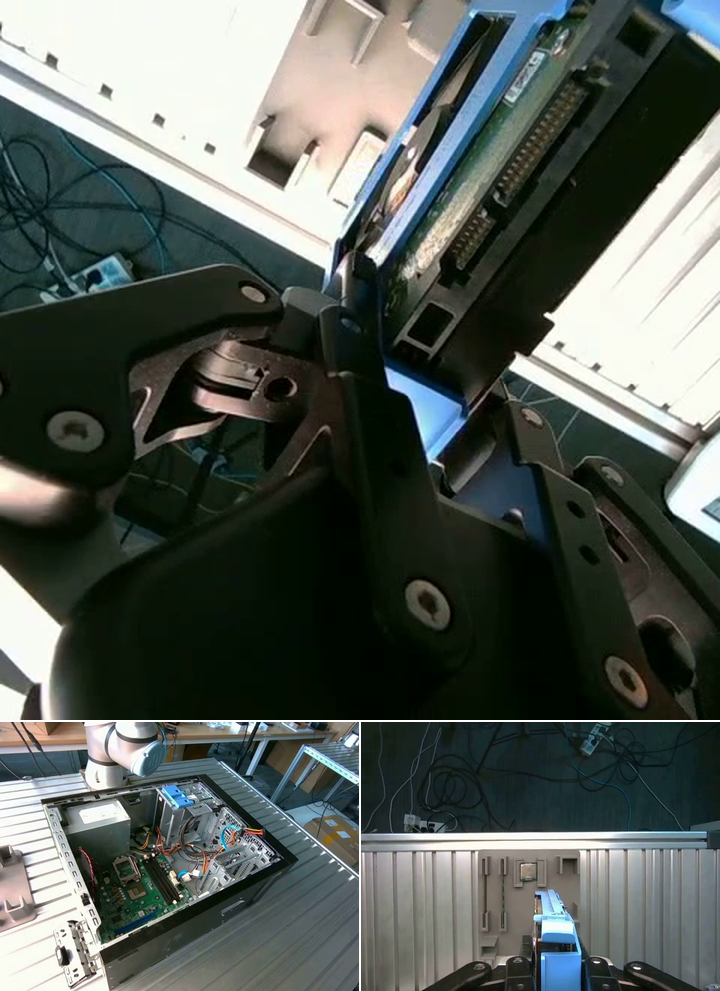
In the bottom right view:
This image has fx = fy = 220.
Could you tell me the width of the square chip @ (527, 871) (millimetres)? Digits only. 34
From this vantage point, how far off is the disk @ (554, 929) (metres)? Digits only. 0.116
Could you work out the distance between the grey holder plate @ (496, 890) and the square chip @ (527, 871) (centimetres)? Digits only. 7.4
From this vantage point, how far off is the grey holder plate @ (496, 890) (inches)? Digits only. 17.7
